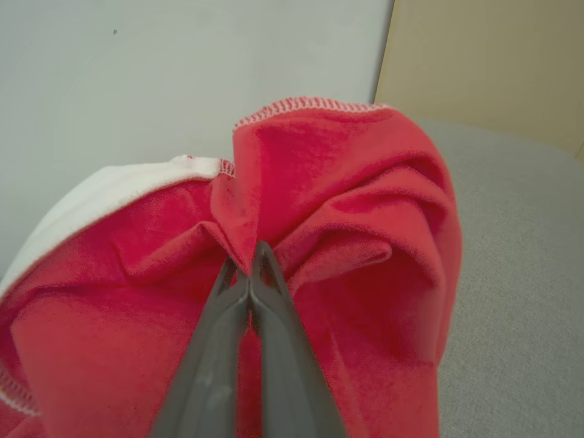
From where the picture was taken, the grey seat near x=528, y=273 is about 27.0 centimeters away.
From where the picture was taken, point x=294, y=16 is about 57.7 centimeters away.
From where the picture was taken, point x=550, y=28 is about 52.5 centimeters away.
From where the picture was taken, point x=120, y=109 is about 40.9 centimeters away.
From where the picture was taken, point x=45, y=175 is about 36.6 centimeters away.
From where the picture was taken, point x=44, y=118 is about 34.4 centimeters away.
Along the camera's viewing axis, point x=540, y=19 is 52.3 centimeters out.
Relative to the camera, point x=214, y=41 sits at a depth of 47.9 centimeters.
